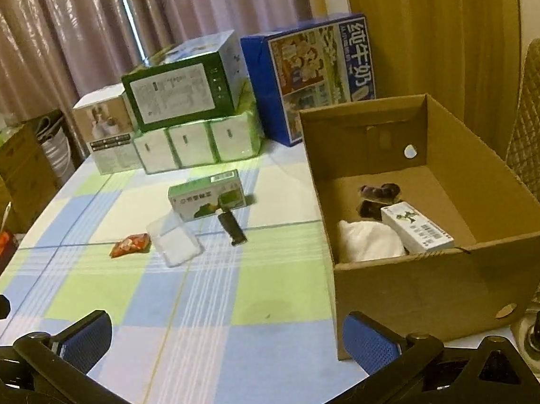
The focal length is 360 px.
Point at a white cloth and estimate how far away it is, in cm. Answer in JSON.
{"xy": [368, 241], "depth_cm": 37.9}
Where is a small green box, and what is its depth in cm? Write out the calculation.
Position in the image: (207, 195)
Opposite edges: (171, 206), (243, 187)
Span in the image = √((243 − 171)² + (206 − 187)²) = 74 px
Actual span ≈ 11.8 cm
Depth = focal length × actual span ÷ span in the image = 360 × 11.8 ÷ 74 = 57.4 cm
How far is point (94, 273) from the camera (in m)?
0.542
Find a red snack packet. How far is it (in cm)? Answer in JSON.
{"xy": [131, 245], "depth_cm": 56.1}
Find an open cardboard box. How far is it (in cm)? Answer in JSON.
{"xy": [437, 276], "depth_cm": 24.4}
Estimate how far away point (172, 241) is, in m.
0.559
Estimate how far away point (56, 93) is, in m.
1.669
